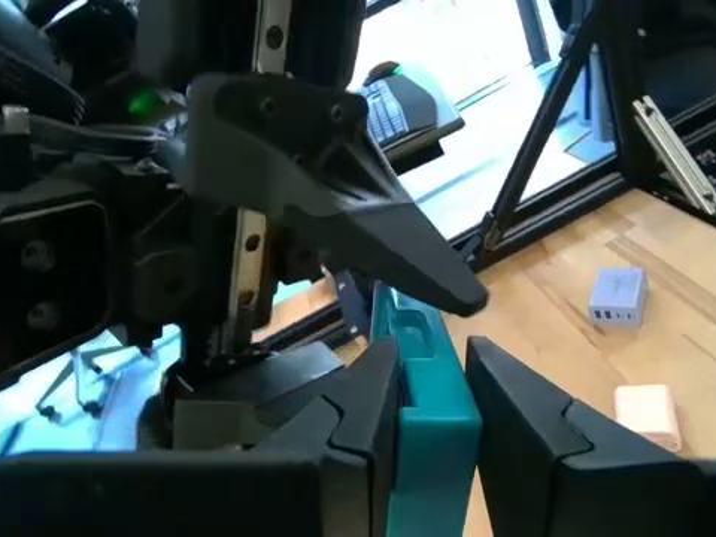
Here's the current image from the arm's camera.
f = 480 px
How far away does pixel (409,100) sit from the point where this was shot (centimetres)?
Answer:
101.7 centimetres
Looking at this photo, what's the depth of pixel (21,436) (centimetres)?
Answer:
281.6 centimetres
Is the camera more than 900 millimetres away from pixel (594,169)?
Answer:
no
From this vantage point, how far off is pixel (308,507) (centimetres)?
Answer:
3.6 centimetres
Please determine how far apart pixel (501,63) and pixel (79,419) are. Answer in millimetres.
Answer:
3343 millimetres
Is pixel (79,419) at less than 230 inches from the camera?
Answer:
yes
